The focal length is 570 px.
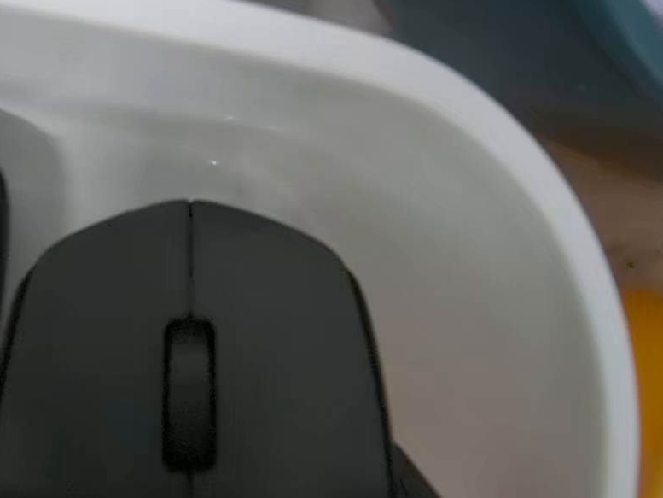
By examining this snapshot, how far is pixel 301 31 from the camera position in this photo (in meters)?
0.068

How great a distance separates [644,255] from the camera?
7.39 inches

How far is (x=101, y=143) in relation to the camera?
4.45 inches

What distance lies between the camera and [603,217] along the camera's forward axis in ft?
0.592
